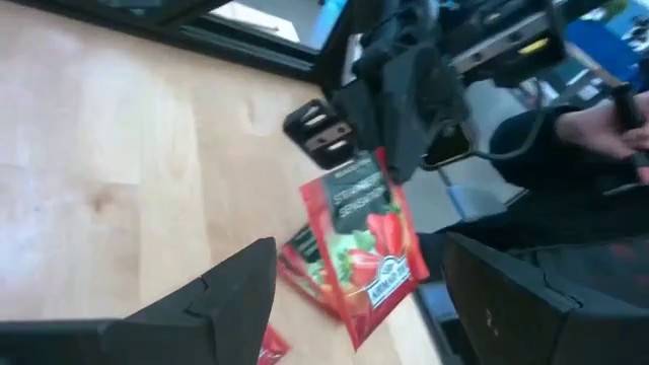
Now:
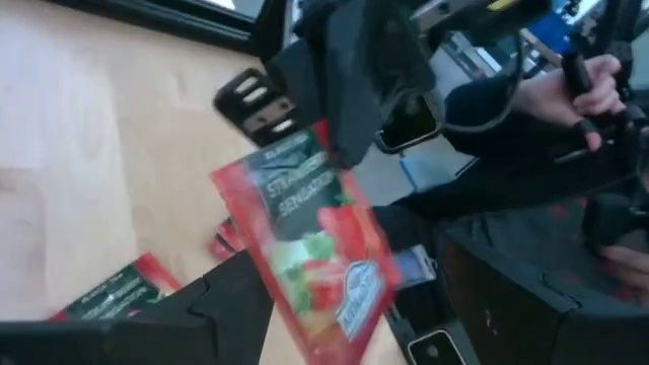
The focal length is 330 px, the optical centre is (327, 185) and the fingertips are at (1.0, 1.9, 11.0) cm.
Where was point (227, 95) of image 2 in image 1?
[295, 122]
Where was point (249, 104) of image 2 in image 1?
[310, 127]
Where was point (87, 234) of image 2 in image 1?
[171, 246]
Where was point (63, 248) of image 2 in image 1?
[152, 257]
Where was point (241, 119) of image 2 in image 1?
[304, 140]
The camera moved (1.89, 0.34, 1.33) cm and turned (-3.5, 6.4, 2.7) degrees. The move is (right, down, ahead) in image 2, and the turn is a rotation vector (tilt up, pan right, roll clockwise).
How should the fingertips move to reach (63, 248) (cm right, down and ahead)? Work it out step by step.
Match in image 1: (152, 257)
Lens distortion: small
Corrected for the turn = (152, 257) rotated by (3.5, -6.4, -2.7) degrees = (108, 250)
Disparity in x = 108 - 63 = 45 px
Pixels from centre = 108 - 327 = -219 px
Depth = (focal length * move right - pixels from centre * move ahead) / disparity = (330 * 1.89 - (-219) * 1.33) / 45 = (623.7 - (-291.27)) / 45 = 914.97 / 45 = 20.3 cm
Right of the camera ≈ -16.5 cm
Down from the camera ≈ 4.0 cm
From the fingertips = (right, down, depth) - fingertips = (-16.5, 4.0, 20.3) - (1.0, 1.9, 11.0) = (-17.5, 2.1, 9.3) cm
If I closed now, would that point be between the fingertips? no
